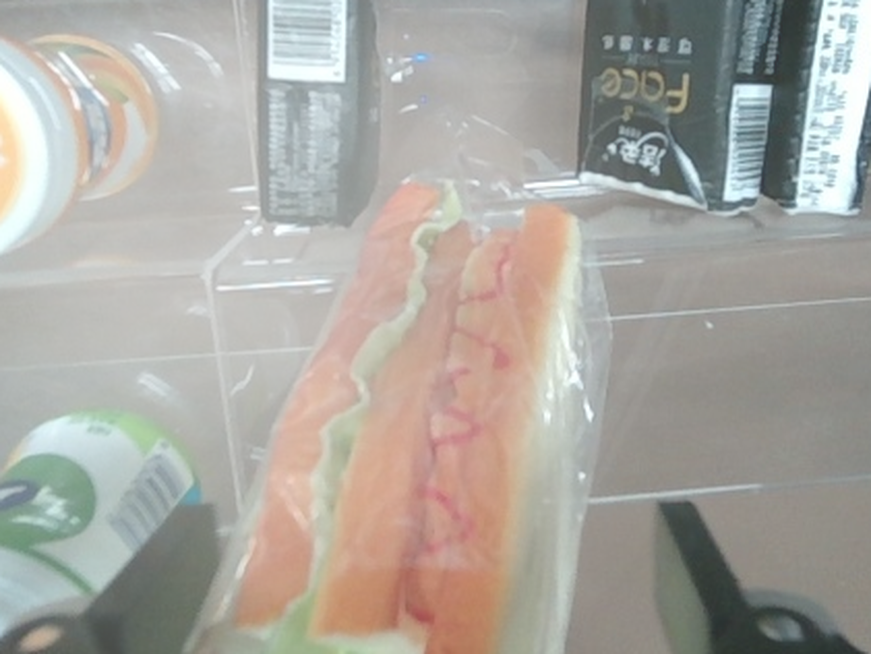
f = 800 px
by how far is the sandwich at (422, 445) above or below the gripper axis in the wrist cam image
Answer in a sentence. The gripper's vertical error to the sandwich at (422, 445), expressed in its own frame, is 21 millimeters up.
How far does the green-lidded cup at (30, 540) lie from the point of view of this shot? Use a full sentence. The camera's distance to the green-lidded cup at (30, 540) comes out to 154 millimeters.
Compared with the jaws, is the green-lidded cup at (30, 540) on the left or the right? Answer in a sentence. From the hand's current position, the green-lidded cup at (30, 540) is to the left.
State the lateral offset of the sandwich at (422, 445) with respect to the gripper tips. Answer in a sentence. The TCP must translate sideways to align with the sandwich at (422, 445), by 2 millimeters to the left.
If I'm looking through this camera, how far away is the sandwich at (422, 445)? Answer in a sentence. From where the picture was taken, the sandwich at (422, 445) is about 136 millimeters away.
